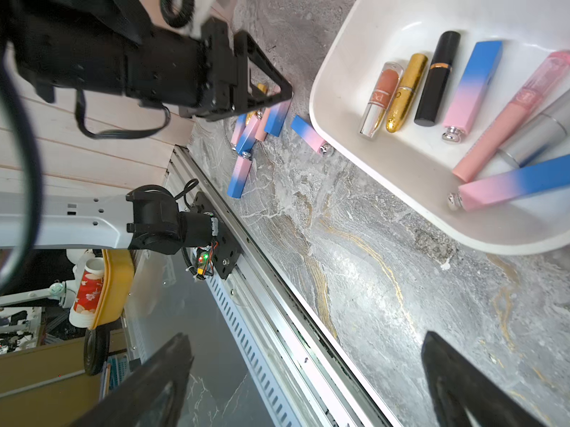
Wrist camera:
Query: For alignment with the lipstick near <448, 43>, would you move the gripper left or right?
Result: Right, that's it.
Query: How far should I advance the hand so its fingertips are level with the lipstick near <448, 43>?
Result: 20.9 cm along the approach axis.
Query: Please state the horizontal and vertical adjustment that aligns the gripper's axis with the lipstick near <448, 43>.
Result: The gripper should go 13.0 cm right and 12.0 cm up.
